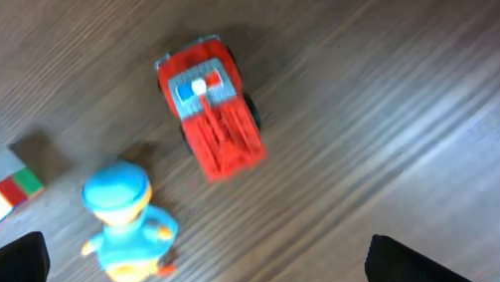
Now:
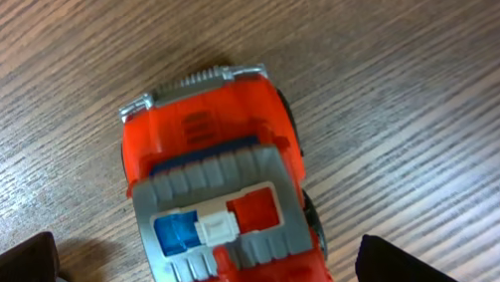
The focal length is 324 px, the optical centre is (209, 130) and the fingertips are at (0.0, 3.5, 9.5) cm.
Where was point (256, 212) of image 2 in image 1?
[212, 79]
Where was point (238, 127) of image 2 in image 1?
[204, 57]
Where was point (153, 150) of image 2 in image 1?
[172, 72]
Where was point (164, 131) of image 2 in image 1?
[176, 64]
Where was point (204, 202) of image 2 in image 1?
[193, 79]
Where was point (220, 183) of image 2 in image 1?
[198, 73]
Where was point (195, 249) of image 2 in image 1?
[192, 97]
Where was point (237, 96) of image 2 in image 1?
[203, 46]
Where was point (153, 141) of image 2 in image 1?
[172, 69]
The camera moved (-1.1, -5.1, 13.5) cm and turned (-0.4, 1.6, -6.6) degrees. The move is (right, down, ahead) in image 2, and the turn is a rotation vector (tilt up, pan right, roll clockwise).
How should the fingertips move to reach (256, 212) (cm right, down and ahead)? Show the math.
Same point in image 1: (212, 79)
Lens distortion: small
Corrected for the turn = (212, 79) rotated by (0.4, -1.6, 6.6) degrees = (209, 77)
Parallax in y = 77 - 212 = -135 px
Pixels from centre = 77 - 130 = -53 px
Depth = (focal length * move down - pixels from centre * move ahead) / parallax = (324 * (-5.1) - (-53) * 13.5) / (-135) = (-1652.4 - (-715.5)) / (-135) = -936.9 / (-135) = 6.9 cm
Right of the camera = (x - centre x) * depth / focal length = (256 - 209) * 6.9 / 324 = 1.0 cm
Down from the camera = (y - centre y) * depth / focal length = (212 - 130) * 6.9 / 324 = 1.7 cm
Offset = (right, down, depth) - fingertips = (1.0, 1.7, 6.9) - (0.0, 3.5, 9.5) = (1.0, -1.8, -2.6) cm
Between the fingers? no
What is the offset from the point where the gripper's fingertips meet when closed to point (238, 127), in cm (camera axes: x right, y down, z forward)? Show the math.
Same point in image 1: (204, 57)
Lens distortion: small
Corrected for the turn = (204, 57) rotated by (0.4, -1.6, 6.6) degrees = (204, 54)
Parallax in y = 54 - 127 = -73 px
Pixels from centre = 54 - 130 = -76 px
Depth = (focal length * move down - pixels from centre * move ahead) / parallax = (324 * (-5.1) - (-76) * 13.5) / (-73) = (-1652.4 - (-1026)) / (-73) = -626.4 / (-73) = 8.6 cm
Right of the camera = (x - centre x) * depth / focal length = (238 - 209) * 8.6 / 324 = 0.8 cm
Down from the camera = (y - centre y) * depth / focal length = (127 - 130) * 8.6 / 324 = -0.1 cm
Offset = (right, down, depth) - fingertips = (0.8, -0.1, 8.6) - (0.0, 3.5, 9.5) = (0.8, -3.6, -0.9) cm
Between the fingers? no
